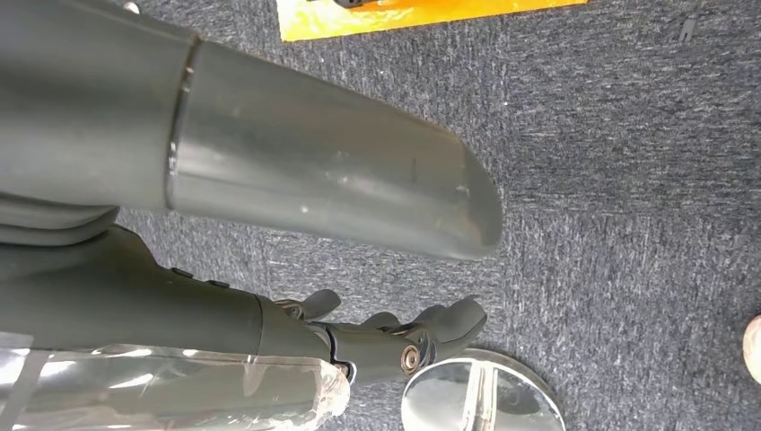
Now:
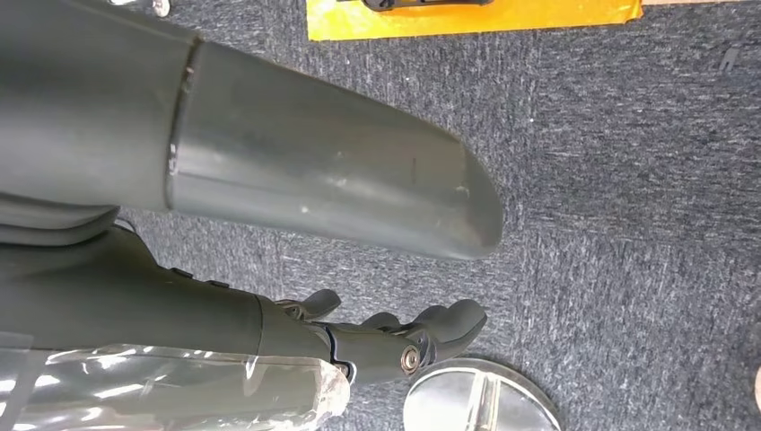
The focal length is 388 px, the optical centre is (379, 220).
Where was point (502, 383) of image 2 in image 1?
[498, 371]
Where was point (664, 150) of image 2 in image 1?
[635, 123]
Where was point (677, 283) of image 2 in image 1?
[660, 253]
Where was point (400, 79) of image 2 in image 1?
[375, 73]
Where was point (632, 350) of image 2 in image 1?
[622, 325]
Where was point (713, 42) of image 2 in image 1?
[671, 15]
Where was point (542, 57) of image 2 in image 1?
[511, 41]
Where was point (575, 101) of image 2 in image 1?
[546, 82]
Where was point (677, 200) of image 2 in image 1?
[651, 171]
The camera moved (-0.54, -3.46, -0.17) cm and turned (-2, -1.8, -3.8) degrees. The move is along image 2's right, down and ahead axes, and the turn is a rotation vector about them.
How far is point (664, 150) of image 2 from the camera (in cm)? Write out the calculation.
In image 1: (635, 123)
Lens distortion: small
Corrected for the turn = (635, 123) rotated by (2, 1.8, 3.8) degrees = (662, 124)
Disparity in y = 124 - 150 = -26 px
Pixels from centre = 124 - 220 = -96 px
Depth = (focal length * move down - pixels from centre * move ahead) / disparity = (388 * (-3.46) - (-96) * (-0.17)) / (-26) = (-1342.48 - 16.32) / (-26) = -1358.8 / (-26) = 52.3 cm
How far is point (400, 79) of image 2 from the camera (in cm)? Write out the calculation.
In image 1: (375, 73)
Lens distortion: small
Corrected for the turn = (375, 73) rotated by (2, 1.8, 3.8) degrees = (398, 58)
Disparity in y = 58 - 79 = -21 px
Pixels from centre = 58 - 220 = -162 px
Depth = (focal length * move down - pixels from centre * move ahead) / disparity = (388 * (-3.46) - (-162) * (-0.17)) / (-21) = (-1342.48 - 27.54) / (-21) = -1370.02 / (-21) = 65.2 cm
